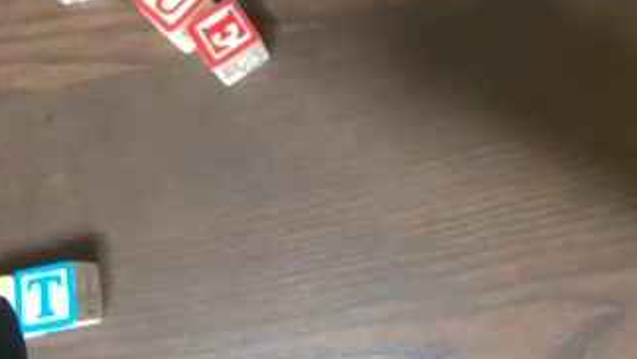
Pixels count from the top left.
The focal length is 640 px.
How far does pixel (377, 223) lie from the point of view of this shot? Depth: 332 millimeters.
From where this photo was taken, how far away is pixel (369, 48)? Pixel (369, 48) sits about 348 millimeters away.
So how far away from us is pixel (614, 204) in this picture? The depth is 320 millimeters.
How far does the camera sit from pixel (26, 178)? Its depth is about 358 millimeters.
